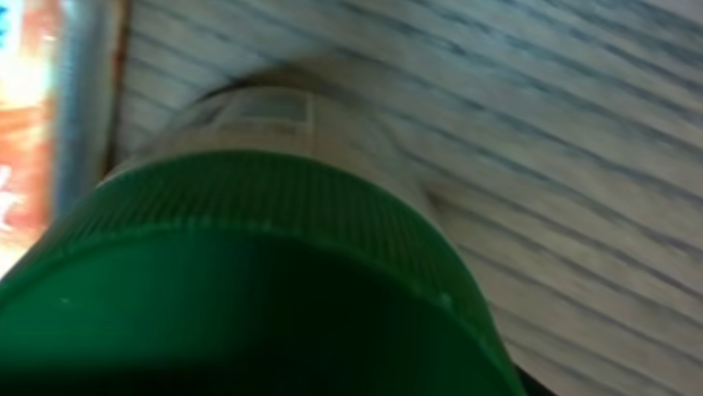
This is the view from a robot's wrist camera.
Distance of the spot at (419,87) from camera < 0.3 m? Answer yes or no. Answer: yes
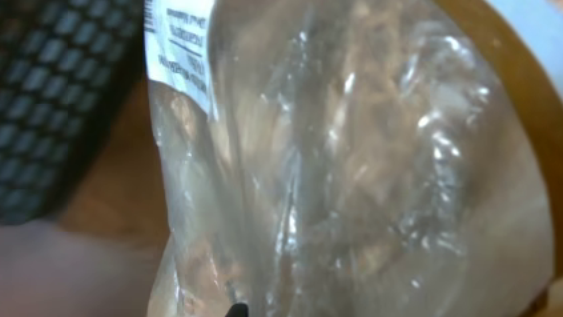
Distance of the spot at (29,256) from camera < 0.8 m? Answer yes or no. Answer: yes
